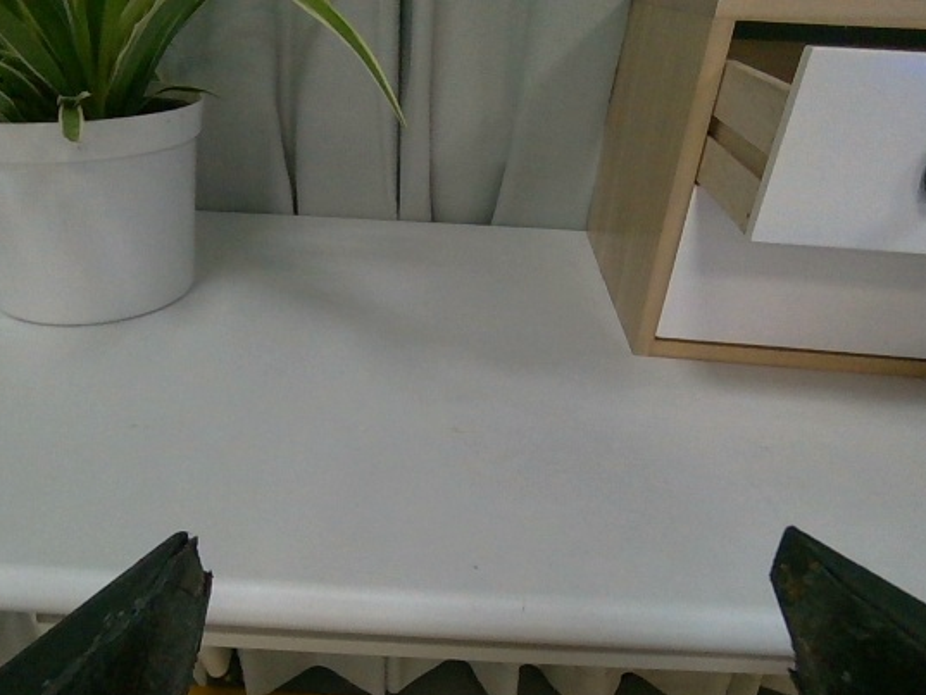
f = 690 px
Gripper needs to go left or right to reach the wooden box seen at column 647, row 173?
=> right
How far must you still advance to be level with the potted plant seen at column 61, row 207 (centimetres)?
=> 35 centimetres
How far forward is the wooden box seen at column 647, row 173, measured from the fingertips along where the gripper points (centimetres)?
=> 40 centimetres
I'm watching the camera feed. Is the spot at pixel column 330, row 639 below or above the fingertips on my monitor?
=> below
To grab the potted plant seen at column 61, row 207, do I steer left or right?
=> left
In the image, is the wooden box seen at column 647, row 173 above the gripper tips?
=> yes
